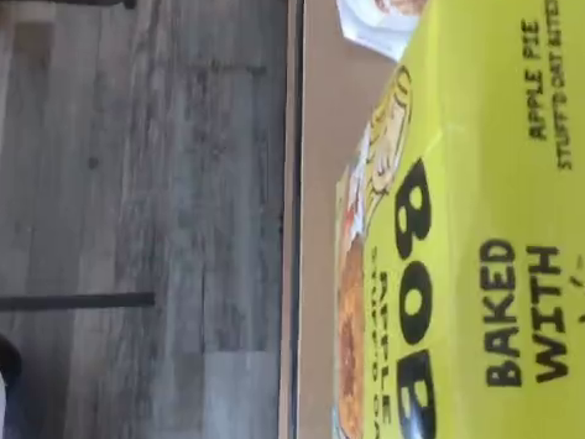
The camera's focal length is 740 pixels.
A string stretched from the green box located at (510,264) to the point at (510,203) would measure 0.013 m.
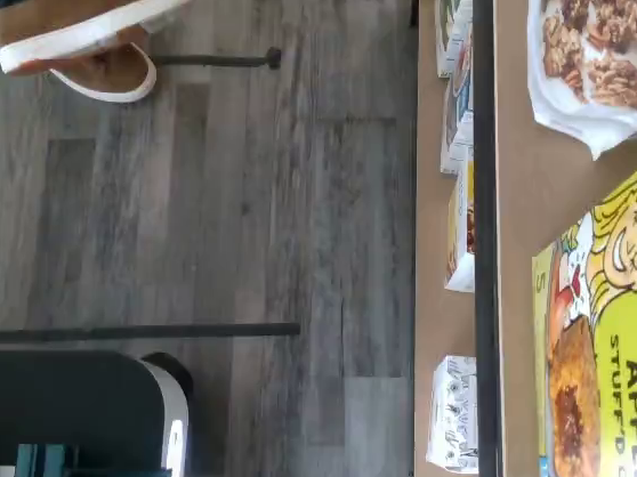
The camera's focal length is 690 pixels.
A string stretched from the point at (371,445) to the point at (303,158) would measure 0.460 m.
